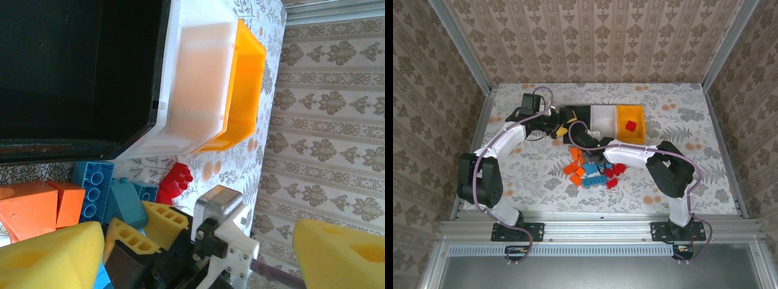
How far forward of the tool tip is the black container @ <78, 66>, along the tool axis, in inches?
5.9 inches.
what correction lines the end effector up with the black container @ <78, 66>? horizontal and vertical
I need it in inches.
Left: 4.2 inches, up: 1.7 inches.
